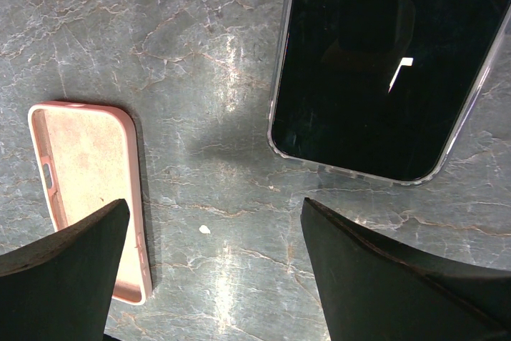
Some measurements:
(1) The phone at (384, 62) would fall on which page of a book spread, left or right, if the image is printed mirrored?
Solution: left
(2) Which way must the camera pan, right or left, for the case at (83, 134) to arrive at the middle of the frame?
Solution: left
(3) Which side edge, left or right, could the case at (83, 134) reach with the shorter sideways trip?
Solution: left
